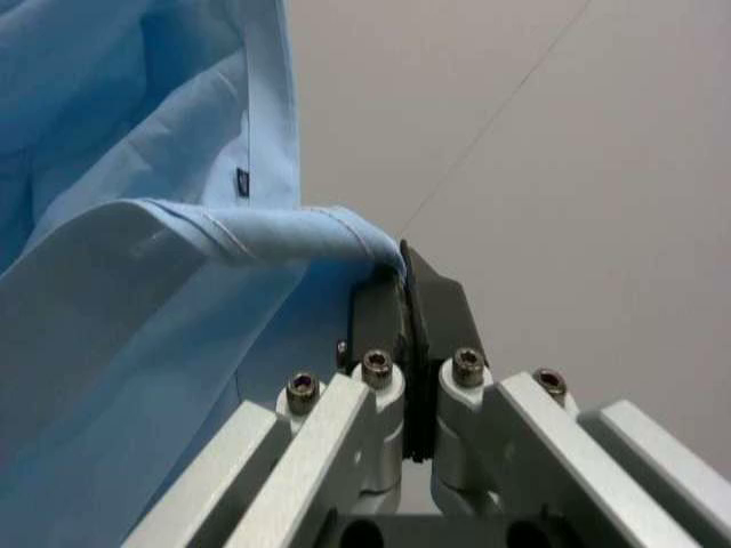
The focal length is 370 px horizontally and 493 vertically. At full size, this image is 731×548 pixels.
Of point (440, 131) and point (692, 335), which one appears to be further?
point (440, 131)

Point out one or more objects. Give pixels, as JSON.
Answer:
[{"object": "shirt", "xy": [137, 284]}]

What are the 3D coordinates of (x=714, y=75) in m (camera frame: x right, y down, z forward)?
(0.497, -0.212, 0.521)

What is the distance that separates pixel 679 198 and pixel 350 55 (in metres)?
0.633

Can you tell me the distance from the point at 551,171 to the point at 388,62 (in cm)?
36.9

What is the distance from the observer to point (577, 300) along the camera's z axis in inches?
22.01

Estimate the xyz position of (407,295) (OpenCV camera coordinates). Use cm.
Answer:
(1.5, 0.5, 12.1)

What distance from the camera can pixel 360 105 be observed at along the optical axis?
792 millimetres

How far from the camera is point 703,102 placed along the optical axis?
52.2cm

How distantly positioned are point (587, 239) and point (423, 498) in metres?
0.394

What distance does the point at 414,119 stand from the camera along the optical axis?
72.8cm

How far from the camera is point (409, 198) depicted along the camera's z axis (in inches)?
27.84

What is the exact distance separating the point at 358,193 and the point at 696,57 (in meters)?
0.553

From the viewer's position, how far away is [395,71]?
76.3 centimetres

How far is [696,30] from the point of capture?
53.8 centimetres

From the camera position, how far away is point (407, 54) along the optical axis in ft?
2.486

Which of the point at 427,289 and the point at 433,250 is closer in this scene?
the point at 427,289

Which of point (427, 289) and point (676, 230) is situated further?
point (676, 230)
